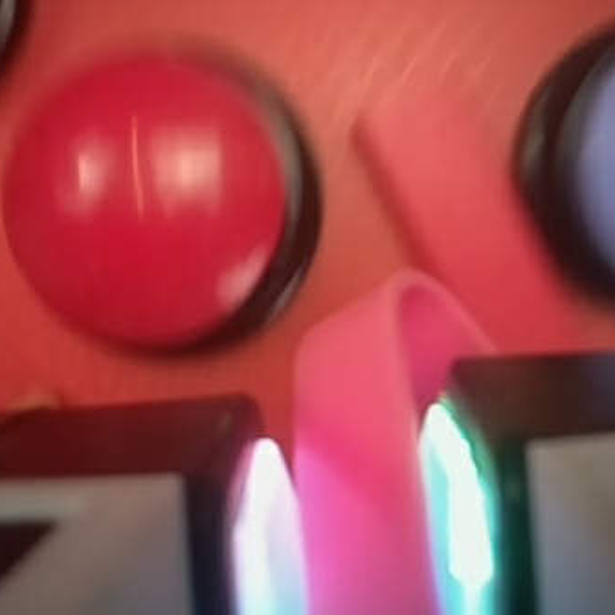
(1) Teleop here, how wide is the red button at (149, 195) so I can set the jaws?
Options: 32 centimeters | 7 centimeters | 12 centimeters | 20 centimeters
Solution: 7 centimeters
(2) How far into the scene is the red button at (149, 195), counting from the camera?
Options: 8 centimeters | 14 centimeters | 4 centimeters | 2 centimeters
Solution: 14 centimeters
